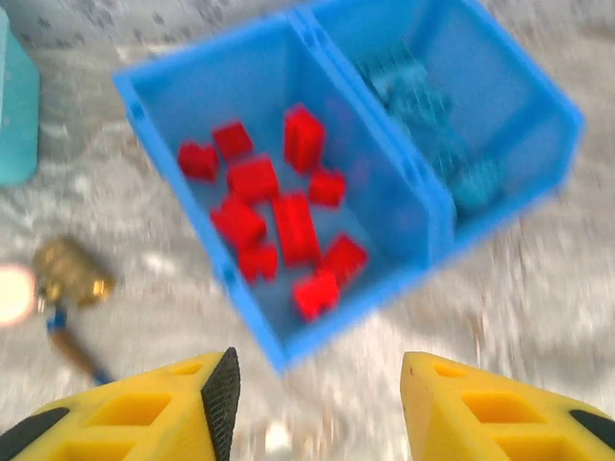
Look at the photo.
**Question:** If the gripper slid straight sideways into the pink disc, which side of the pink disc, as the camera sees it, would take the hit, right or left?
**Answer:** right

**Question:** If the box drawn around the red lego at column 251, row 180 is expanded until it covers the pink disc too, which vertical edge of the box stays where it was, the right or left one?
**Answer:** right

